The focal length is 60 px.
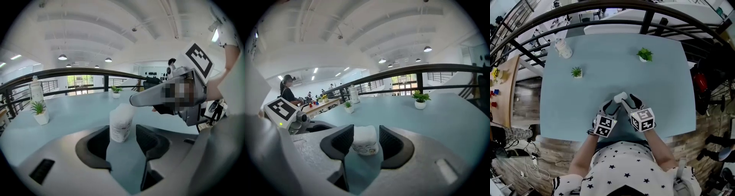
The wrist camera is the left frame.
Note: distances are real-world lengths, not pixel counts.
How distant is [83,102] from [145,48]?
4371mm

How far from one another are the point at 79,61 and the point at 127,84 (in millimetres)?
5433

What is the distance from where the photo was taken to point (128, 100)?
43.3 centimetres

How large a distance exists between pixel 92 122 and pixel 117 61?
5486mm

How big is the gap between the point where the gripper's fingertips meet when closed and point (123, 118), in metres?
0.013

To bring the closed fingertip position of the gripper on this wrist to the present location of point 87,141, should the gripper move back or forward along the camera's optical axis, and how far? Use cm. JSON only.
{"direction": "back", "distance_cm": 6.6}

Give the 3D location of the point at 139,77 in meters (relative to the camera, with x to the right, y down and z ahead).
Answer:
(0.366, -0.446, 1.197)

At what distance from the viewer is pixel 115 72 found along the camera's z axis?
782 mm

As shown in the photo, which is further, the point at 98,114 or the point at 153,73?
the point at 153,73

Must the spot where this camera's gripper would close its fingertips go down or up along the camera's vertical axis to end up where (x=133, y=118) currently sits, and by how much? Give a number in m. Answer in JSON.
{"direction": "down", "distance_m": 0.032}

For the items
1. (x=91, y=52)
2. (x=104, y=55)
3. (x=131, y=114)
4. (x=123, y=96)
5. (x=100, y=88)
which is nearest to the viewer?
(x=131, y=114)

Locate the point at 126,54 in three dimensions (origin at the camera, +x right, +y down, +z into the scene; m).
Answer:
(0.316, -3.310, 3.840)

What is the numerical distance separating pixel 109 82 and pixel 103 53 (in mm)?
2818

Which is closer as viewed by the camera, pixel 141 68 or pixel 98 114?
pixel 98 114

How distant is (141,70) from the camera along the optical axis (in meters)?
5.103

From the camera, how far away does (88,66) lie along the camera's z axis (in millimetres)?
5198

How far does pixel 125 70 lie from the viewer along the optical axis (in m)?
4.480

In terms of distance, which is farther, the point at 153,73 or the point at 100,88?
the point at 153,73

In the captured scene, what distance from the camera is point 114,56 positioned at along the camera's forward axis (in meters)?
4.670

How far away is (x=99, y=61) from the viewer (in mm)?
5359

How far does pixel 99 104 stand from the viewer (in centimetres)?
32.1

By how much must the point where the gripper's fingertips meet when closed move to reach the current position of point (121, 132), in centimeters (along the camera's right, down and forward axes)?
(-1.1, 1.8, 0.0)

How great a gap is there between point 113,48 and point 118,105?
5360mm

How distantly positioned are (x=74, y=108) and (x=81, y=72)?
45.5cm

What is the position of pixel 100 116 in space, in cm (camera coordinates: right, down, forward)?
(-9.2, 7.6, 22.5)

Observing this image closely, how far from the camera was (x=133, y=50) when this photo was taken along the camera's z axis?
11.173ft

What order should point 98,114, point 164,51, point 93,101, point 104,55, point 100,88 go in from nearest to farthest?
point 98,114 → point 93,101 → point 100,88 → point 164,51 → point 104,55
